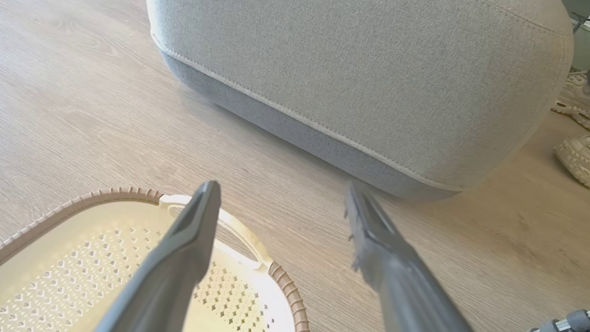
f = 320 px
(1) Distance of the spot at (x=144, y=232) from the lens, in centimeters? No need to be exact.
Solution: about 30 centimeters
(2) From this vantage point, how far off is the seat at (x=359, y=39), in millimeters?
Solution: about 363 millimeters
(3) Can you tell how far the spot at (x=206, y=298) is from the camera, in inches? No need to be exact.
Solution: about 14 inches
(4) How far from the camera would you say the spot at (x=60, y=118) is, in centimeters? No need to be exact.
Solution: about 50 centimeters
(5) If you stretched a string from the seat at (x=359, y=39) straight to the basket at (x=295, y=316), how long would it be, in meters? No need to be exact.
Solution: about 0.30 meters
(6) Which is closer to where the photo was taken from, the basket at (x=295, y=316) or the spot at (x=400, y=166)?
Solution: the basket at (x=295, y=316)
